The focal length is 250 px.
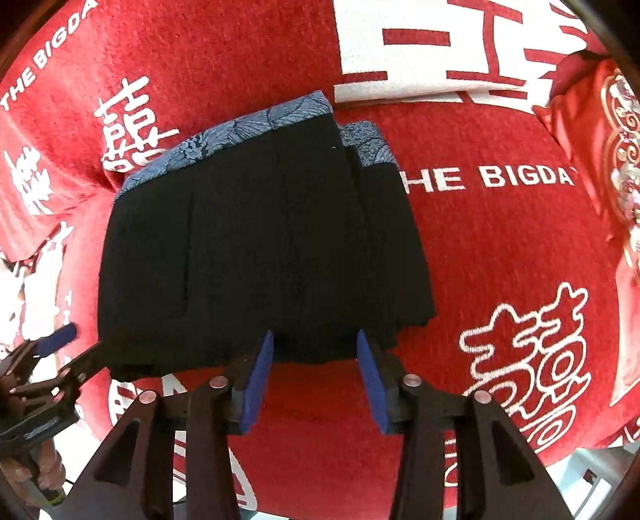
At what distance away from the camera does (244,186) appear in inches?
6.10

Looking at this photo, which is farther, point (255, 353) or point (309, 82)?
point (309, 82)

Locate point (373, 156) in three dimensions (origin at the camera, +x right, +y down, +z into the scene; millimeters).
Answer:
(41, -82, 160)

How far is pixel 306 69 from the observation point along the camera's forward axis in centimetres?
17.7

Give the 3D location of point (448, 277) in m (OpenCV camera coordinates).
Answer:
(0.102, 0.004, 0.169)

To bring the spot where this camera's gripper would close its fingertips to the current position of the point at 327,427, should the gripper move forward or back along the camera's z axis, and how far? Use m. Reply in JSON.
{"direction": "forward", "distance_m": 0.036}

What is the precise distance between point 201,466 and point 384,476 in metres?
0.181

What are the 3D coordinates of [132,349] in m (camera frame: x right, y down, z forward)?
(-0.144, 0.061, 0.148)

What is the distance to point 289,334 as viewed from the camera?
0.128m

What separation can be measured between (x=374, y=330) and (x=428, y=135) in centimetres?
20.2

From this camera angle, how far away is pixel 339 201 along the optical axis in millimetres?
138

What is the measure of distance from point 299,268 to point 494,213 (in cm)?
17.6

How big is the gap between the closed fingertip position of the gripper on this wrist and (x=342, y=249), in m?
0.051

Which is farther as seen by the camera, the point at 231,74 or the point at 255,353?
the point at 231,74

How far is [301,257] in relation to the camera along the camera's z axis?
135 millimetres

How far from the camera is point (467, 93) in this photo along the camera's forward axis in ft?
0.682

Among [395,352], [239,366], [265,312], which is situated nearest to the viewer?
[239,366]

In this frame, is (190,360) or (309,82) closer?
(190,360)

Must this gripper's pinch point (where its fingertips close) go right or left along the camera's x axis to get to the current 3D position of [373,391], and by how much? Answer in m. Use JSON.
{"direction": "right", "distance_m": 0.021}

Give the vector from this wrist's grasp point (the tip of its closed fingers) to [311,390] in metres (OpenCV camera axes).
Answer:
(-0.004, 0.054, 0.045)

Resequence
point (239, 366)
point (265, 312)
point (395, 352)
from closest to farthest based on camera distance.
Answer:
point (239, 366) → point (265, 312) → point (395, 352)

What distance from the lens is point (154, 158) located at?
251 millimetres

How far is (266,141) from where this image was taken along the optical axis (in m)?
0.158

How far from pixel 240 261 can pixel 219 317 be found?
0.035 metres

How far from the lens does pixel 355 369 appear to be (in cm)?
17.1

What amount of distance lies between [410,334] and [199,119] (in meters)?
0.293

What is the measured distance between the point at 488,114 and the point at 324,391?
34.5 cm
